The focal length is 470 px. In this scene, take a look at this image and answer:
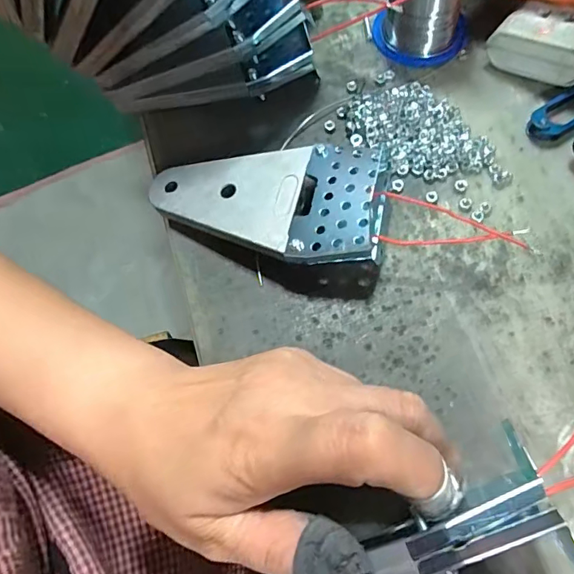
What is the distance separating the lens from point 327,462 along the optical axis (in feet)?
0.436

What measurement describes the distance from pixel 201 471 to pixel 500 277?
17.6 centimetres

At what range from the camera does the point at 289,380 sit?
6.62 inches

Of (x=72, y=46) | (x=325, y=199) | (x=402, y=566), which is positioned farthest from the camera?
(x=72, y=46)

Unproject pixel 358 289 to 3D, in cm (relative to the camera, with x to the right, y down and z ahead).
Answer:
(3.9, 0.1, 24.9)

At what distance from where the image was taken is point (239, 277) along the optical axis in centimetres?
26.1

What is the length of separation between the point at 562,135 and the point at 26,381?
31.3 cm

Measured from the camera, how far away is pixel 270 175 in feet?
0.857

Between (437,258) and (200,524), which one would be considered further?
(437,258)

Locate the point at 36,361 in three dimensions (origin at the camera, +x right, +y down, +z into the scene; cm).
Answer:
(-11.2, 3.3, 22.2)

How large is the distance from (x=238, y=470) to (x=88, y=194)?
127.9 cm

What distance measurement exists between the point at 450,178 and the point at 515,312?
0.289ft

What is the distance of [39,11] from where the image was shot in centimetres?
24.6

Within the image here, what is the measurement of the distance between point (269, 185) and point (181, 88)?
3.78 inches

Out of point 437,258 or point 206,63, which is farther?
point 206,63

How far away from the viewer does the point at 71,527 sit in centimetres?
27.2

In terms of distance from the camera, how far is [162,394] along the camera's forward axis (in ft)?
0.637

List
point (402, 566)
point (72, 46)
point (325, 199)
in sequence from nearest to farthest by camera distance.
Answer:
point (402, 566)
point (325, 199)
point (72, 46)

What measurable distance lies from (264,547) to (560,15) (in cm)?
32.7

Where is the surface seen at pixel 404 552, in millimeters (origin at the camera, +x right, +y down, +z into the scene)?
(36, 80, 140)

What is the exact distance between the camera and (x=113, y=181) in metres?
1.274

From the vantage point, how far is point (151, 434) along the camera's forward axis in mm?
181

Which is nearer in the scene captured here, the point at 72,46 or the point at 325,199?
the point at 325,199
